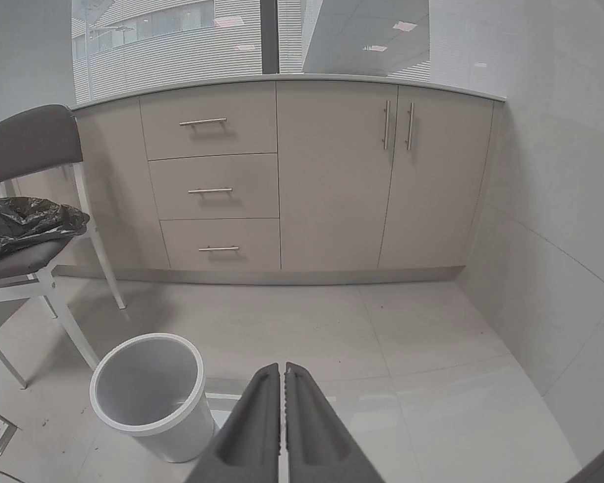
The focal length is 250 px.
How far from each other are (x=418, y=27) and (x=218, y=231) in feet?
4.565

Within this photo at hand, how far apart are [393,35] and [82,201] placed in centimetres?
153.6

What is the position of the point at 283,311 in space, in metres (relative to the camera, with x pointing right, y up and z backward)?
(-0.067, -0.262, -0.940)

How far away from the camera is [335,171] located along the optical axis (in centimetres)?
80.3

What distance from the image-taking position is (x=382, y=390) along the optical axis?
2.135ft

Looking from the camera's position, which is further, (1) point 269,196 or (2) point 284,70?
(2) point 284,70

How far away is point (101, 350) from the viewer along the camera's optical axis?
680mm

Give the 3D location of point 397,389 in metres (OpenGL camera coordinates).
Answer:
(0.276, -0.419, -0.652)

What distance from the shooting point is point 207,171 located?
0.781 meters

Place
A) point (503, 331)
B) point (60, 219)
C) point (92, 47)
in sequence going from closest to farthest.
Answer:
point (60, 219) < point (503, 331) < point (92, 47)

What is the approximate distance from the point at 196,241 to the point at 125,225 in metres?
0.301

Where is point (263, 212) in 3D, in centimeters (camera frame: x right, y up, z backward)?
(-13.0, 10.0, -86.0)

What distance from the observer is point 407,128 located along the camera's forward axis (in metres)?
0.745

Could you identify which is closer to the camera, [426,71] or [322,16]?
[322,16]

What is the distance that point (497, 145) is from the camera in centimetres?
76.6

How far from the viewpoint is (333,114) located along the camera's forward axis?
720mm

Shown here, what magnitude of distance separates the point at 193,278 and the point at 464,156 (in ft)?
3.840

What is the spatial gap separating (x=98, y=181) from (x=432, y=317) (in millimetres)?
1368

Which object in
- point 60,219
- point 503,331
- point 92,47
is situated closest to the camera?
point 60,219

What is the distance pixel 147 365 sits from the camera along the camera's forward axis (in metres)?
0.491

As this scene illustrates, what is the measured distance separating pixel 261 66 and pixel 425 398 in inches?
54.57

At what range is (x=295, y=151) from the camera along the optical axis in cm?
76.8

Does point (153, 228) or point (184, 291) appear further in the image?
point (184, 291)
